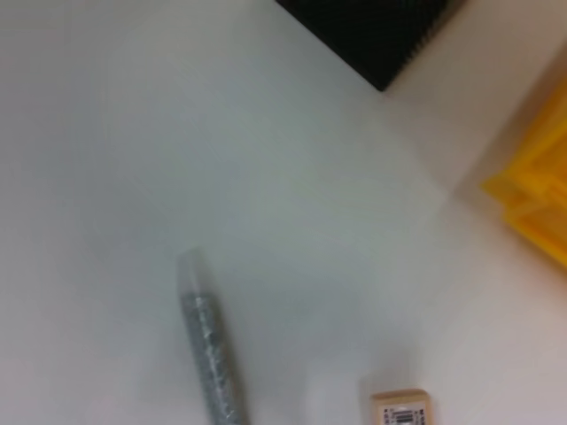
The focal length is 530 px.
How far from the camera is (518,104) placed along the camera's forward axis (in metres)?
0.241

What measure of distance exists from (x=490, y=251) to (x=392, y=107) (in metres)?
0.075

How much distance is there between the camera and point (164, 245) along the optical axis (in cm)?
21.7

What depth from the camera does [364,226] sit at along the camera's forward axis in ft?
0.741

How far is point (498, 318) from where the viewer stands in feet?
0.737

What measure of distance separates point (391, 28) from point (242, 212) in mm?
92

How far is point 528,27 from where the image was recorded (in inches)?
9.77

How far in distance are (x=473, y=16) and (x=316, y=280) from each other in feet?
0.460

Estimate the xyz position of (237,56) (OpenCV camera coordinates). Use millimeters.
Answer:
(-22, -68, 234)

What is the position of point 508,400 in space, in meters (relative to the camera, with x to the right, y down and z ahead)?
(0.089, 0.076, 0.219)

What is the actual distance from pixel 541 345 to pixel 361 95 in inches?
5.10

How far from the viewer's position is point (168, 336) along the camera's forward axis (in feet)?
0.694

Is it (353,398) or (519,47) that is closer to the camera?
(353,398)

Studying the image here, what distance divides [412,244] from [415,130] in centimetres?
5.0

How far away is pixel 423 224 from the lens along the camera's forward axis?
228 millimetres

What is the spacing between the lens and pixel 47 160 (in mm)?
219

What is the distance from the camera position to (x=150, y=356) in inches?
8.25

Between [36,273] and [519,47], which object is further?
[519,47]

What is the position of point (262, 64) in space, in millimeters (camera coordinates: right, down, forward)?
(-12, -65, 234)

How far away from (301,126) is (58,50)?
4.21 inches
